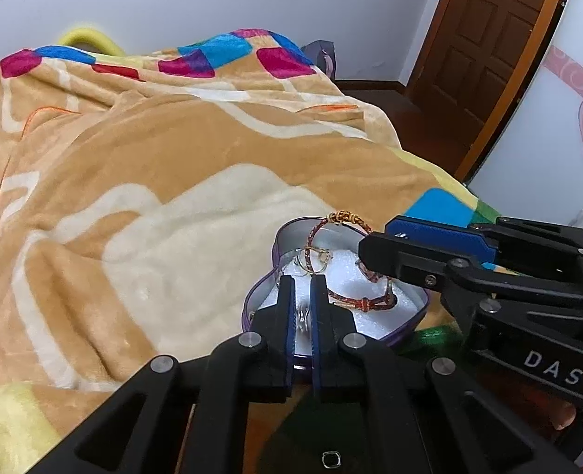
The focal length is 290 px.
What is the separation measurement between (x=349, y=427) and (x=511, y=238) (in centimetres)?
12.8

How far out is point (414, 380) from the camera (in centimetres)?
6.6

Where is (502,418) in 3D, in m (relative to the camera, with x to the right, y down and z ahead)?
(0.048, 0.044, 0.042)

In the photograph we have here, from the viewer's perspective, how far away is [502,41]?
3.291 feet

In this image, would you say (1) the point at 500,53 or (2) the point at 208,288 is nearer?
(2) the point at 208,288

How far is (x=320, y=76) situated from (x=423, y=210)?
1.454 feet

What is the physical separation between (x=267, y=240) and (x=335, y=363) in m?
0.136

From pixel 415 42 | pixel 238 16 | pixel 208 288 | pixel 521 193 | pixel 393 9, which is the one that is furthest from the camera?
pixel 415 42

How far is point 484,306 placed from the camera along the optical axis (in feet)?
0.224

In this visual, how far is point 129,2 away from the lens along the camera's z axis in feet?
2.308

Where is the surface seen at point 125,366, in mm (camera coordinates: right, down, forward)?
(-92, 74, 128)

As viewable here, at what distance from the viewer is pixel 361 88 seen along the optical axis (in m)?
1.748

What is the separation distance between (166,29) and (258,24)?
44.5cm

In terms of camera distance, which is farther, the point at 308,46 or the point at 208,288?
the point at 308,46

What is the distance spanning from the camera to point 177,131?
0.224 m

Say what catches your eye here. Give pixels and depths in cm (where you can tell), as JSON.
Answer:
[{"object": "plush tan blanket", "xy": [142, 173], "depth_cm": 19.9}, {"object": "heart-shaped purple tin", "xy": [259, 303]}]

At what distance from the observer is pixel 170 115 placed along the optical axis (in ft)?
0.760

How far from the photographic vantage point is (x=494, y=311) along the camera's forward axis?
6.6 centimetres
